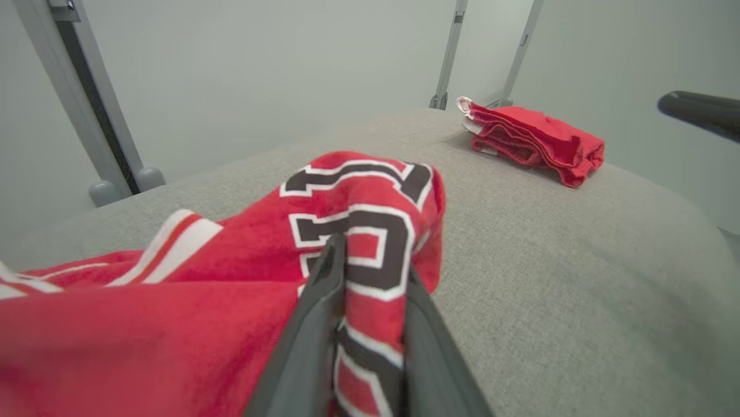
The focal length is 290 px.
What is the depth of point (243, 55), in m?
0.533
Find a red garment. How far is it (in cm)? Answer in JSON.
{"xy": [530, 136], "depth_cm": 30.7}
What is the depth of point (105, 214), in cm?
22.7
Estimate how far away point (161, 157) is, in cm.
51.8
